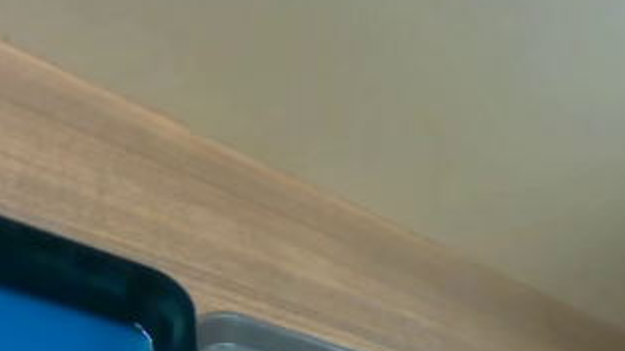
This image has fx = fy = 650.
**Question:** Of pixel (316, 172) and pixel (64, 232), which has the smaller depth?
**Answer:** Pixel (64, 232)

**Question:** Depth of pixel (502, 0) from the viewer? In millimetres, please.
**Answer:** About 614 mm

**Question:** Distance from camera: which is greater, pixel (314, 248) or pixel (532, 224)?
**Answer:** Pixel (532, 224)

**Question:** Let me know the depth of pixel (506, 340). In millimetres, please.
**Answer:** About 638 mm

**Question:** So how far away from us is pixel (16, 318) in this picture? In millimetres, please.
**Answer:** About 309 mm

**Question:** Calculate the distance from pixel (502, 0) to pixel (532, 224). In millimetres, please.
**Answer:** About 278 mm

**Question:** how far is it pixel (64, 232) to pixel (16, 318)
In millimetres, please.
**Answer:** About 91 mm

